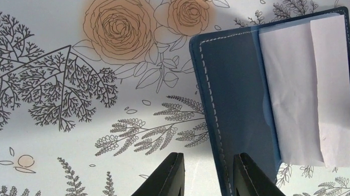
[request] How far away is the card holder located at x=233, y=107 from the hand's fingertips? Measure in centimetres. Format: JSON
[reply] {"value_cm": 3}
